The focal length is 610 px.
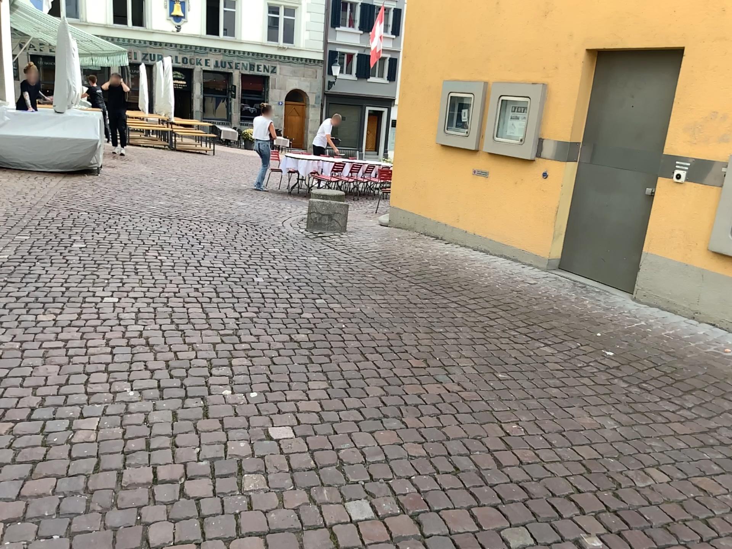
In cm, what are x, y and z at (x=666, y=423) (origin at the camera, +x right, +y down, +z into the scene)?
(153, 74, 304)

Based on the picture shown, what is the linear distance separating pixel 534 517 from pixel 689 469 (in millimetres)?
909

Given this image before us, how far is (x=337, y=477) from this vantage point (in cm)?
229

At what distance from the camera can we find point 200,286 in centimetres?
454

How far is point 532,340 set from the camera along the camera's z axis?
409 centimetres

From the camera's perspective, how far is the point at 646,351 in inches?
159

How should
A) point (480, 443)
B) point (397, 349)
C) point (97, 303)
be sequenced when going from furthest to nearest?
point (97, 303), point (397, 349), point (480, 443)

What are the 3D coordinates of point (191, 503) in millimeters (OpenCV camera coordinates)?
(-571, 775, 2066)

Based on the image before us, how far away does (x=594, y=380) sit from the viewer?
3.49 meters

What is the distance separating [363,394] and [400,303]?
68.8 inches

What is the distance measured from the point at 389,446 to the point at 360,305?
203cm

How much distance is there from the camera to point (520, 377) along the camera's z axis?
3439 millimetres

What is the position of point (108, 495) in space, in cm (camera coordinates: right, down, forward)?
(-85, 74, 206)

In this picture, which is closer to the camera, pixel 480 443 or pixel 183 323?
pixel 480 443

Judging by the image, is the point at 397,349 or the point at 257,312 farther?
the point at 257,312

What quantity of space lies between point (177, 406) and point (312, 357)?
91 centimetres

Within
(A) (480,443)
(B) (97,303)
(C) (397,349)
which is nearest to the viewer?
(A) (480,443)

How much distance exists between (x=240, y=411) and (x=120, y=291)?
196 cm

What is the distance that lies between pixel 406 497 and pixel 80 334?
218cm

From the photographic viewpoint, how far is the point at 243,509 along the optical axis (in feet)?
6.77

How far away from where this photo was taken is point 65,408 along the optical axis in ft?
8.54

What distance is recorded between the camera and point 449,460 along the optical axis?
2.49 metres
